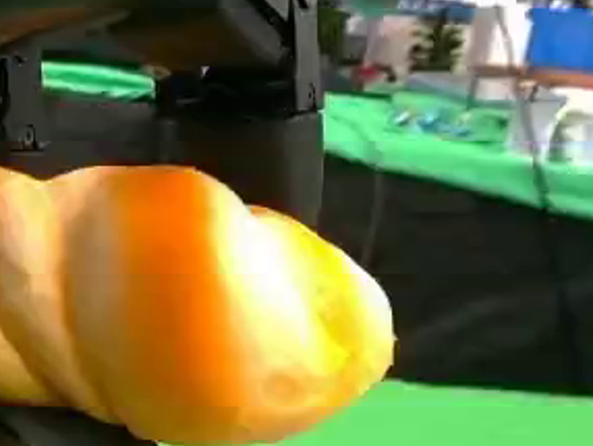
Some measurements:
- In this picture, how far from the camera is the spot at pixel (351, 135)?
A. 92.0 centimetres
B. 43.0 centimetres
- A.
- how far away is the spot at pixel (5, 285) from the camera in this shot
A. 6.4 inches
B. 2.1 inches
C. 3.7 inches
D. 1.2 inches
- C.
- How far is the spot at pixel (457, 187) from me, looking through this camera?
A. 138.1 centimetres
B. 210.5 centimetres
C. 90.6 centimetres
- C.
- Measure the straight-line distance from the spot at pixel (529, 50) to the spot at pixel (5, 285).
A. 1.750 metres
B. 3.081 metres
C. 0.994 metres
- C.
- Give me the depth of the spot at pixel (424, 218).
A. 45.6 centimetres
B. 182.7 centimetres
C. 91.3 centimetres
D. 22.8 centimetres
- C.
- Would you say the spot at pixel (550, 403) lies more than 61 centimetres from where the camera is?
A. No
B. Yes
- A.
